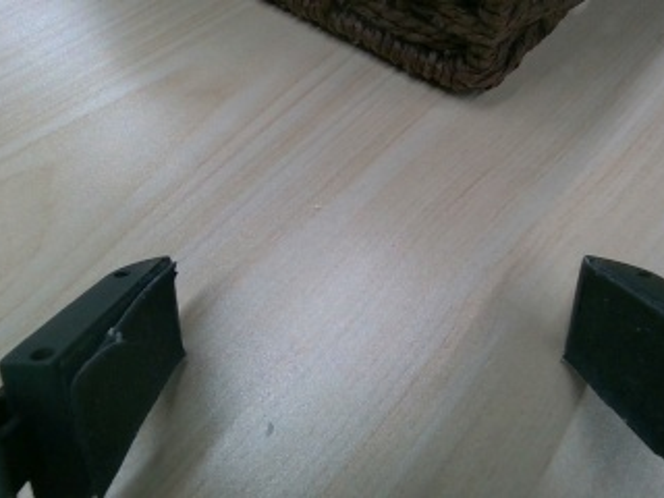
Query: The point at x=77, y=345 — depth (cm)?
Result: around 6.5 centimeters
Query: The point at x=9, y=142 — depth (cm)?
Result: around 16.8 centimeters
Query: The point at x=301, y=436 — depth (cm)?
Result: around 11.8 centimeters
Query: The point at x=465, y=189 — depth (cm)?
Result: around 15.8 centimeters
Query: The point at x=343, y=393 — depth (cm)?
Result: around 12.4 centimeters
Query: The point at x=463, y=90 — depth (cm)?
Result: around 18.2 centimeters
